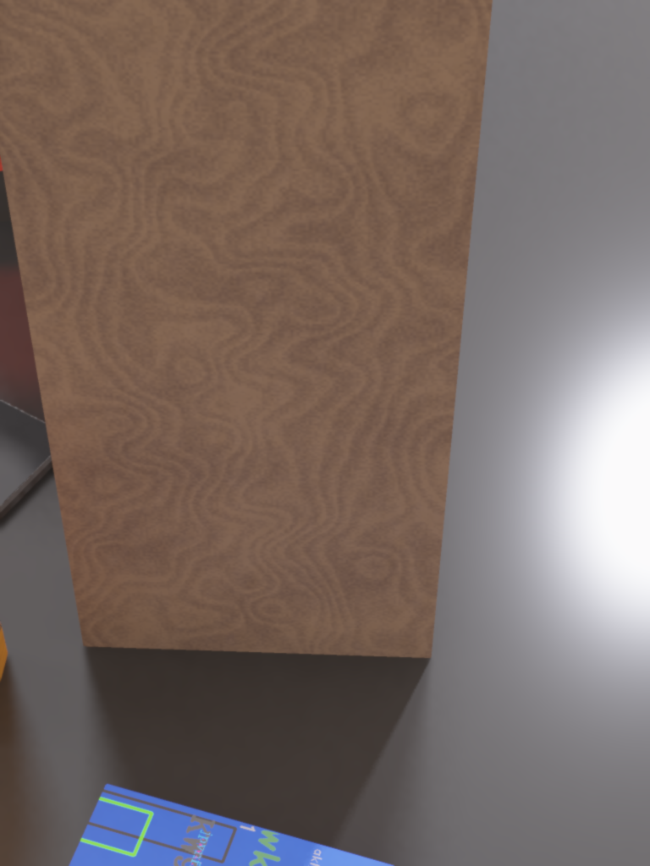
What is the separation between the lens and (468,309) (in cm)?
101.7

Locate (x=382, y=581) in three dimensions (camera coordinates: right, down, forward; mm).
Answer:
(27, 70, 805)

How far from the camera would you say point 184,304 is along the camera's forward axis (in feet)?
2.216

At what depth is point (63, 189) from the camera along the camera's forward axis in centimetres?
63.4

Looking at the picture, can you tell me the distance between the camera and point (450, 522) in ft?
2.979

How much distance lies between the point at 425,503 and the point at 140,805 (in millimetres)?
186

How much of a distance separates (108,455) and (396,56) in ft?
0.795

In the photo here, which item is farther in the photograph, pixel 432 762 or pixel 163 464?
pixel 432 762

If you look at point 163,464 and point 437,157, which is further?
point 163,464

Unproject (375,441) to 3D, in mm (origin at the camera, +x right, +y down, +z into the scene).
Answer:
(22, 3, 731)

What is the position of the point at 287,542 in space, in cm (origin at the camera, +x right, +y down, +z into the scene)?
(-1.7, 5.0, 78.5)

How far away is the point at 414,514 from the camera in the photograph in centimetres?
76.7

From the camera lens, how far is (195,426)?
28.69 inches

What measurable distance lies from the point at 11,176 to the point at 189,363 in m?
0.113

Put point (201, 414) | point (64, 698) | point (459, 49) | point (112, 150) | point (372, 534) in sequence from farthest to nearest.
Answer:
1. point (64, 698)
2. point (372, 534)
3. point (201, 414)
4. point (112, 150)
5. point (459, 49)

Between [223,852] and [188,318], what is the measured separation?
23.9 centimetres

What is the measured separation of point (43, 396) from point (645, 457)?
369 mm

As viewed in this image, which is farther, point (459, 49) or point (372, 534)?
point (372, 534)

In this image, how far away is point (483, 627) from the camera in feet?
2.830

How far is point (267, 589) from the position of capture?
81.3 centimetres

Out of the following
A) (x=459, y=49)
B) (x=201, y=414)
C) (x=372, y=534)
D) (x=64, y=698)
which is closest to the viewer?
(x=459, y=49)

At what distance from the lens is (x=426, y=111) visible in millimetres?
602

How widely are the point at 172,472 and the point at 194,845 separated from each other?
164mm
